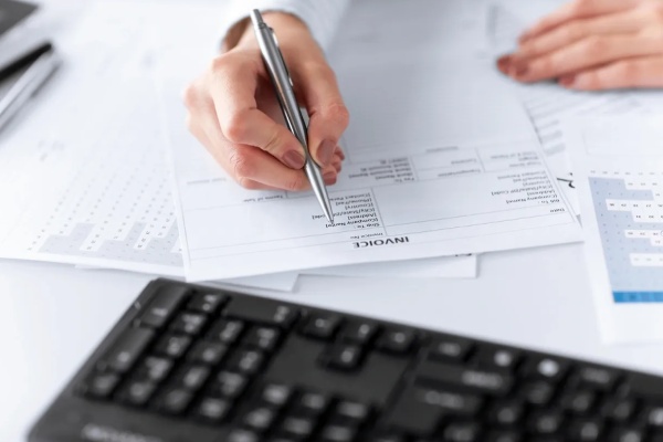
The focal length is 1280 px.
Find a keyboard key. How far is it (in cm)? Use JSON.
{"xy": [466, 378], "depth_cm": 57.5}
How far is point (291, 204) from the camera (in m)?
0.725
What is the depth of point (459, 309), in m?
0.654
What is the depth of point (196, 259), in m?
0.686
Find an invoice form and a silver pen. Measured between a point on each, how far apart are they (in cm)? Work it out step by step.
Invoice form: pixel (383, 185), depth ≈ 73.6 cm
Silver pen: pixel (288, 106), depth ≈ 72.9 cm
Offset across the image ≈ 7.0 cm
Depth offset = 73.6 - 72.9 = 0.7 cm
Straight-line distance = sqrt(offset across the image^2 + depth offset^2) = sqrt(7.0^2 + 0.7^2) = 7.0 cm
